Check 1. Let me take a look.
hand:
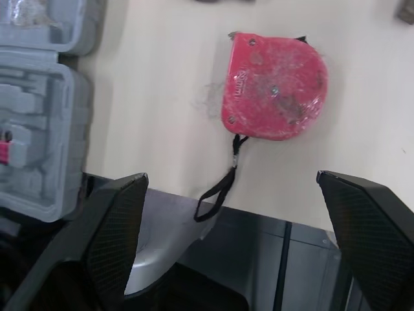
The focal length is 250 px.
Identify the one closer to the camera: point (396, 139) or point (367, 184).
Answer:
point (367, 184)
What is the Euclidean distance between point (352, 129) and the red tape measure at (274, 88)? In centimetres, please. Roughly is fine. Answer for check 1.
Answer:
5 cm
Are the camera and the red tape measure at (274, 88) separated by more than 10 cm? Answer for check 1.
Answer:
yes
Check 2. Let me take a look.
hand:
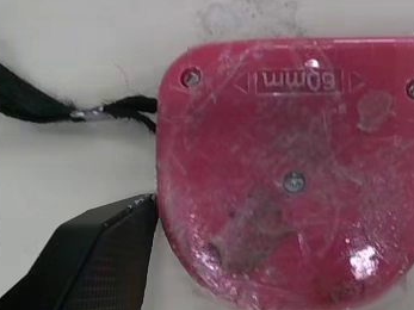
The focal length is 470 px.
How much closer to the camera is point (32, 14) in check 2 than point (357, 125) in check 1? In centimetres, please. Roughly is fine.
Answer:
3 cm
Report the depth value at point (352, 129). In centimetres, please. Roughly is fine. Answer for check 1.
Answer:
15 cm
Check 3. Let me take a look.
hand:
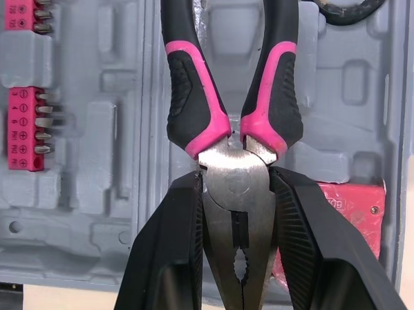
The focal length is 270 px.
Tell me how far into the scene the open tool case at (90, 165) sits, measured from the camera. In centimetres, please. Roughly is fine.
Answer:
15 cm
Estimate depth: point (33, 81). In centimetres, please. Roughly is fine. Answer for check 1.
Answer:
20 cm
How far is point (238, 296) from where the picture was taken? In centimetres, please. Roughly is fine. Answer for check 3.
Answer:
9 cm
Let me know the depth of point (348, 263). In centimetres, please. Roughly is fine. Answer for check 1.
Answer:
8 cm
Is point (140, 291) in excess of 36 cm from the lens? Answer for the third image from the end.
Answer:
no
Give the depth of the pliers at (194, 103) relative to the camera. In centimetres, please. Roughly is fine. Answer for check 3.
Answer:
9 cm
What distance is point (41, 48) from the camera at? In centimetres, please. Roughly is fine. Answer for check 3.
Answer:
15 cm
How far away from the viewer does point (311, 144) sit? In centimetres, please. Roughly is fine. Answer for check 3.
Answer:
14 cm
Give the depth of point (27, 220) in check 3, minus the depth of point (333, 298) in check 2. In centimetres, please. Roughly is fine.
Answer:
8 cm
